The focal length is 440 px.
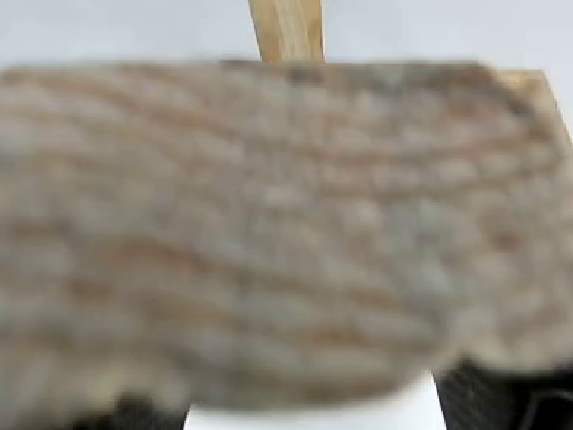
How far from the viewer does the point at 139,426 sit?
0.214 feet

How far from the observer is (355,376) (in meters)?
0.073

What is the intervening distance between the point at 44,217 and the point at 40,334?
0.015 metres

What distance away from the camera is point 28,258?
0.056m

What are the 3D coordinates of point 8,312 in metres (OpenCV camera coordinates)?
(-0.032, 0.011, 0.054)

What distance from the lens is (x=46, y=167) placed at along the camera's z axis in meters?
0.062

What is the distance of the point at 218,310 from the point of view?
0.218ft

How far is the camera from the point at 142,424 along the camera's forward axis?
0.217ft

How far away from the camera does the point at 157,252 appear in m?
0.065

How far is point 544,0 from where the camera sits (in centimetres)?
34.5

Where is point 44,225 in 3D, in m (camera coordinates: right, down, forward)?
(-0.031, 0.001, 0.058)

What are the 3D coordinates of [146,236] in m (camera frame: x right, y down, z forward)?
(-0.020, 0.003, 0.064)

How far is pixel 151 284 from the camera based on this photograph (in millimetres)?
63
